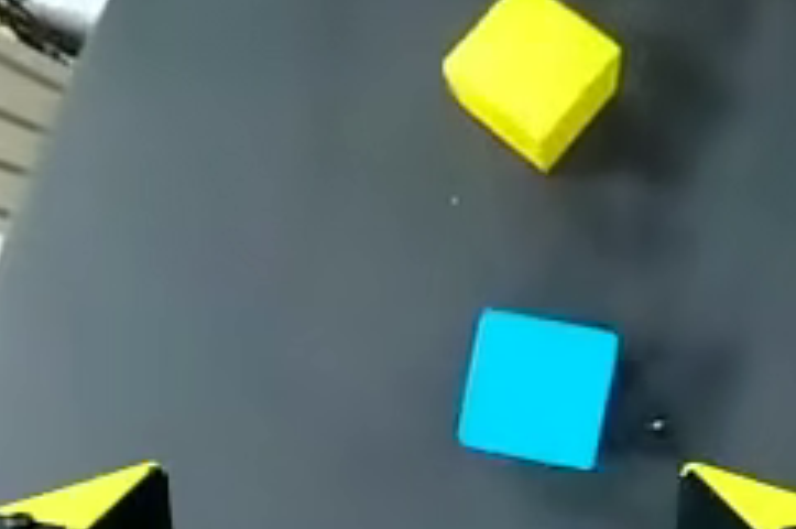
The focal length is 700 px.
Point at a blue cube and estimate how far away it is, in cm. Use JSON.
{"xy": [540, 371], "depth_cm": 14.3}
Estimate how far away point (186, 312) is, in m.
0.195
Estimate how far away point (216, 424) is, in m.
0.187
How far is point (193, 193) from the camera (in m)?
0.201
